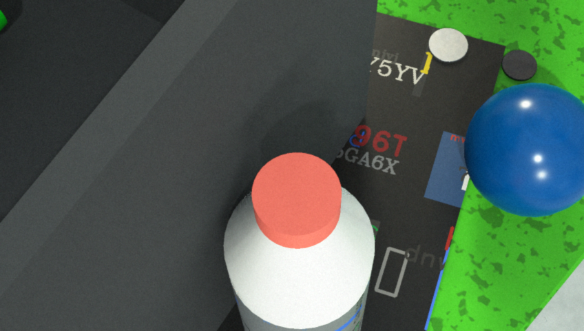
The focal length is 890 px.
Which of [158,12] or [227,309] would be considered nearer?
[227,309]

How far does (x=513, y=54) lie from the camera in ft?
1.653

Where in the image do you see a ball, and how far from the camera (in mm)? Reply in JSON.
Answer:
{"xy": [528, 149], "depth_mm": 410}

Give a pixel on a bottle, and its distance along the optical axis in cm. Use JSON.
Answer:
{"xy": [299, 249], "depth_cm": 30.6}

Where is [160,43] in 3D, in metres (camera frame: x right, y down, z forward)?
(-0.037, -0.035, 0.253)

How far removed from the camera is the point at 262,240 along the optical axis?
0.311 metres

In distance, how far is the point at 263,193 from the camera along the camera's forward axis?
295 millimetres

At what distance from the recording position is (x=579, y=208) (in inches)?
18.34

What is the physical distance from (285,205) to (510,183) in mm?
163

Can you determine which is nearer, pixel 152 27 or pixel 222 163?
pixel 222 163

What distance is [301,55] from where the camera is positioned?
337mm

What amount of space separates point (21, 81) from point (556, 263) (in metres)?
0.308

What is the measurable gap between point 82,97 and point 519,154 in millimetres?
240

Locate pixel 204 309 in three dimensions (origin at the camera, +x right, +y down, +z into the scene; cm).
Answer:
(-3.9, 6.5, 40.1)

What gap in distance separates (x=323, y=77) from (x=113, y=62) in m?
0.172

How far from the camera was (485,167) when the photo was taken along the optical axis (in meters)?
0.424

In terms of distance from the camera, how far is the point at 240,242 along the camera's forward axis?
0.326m

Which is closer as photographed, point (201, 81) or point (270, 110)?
point (201, 81)

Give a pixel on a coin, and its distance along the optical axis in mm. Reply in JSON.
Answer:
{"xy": [519, 65], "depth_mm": 501}

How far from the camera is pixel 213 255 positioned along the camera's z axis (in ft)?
1.211
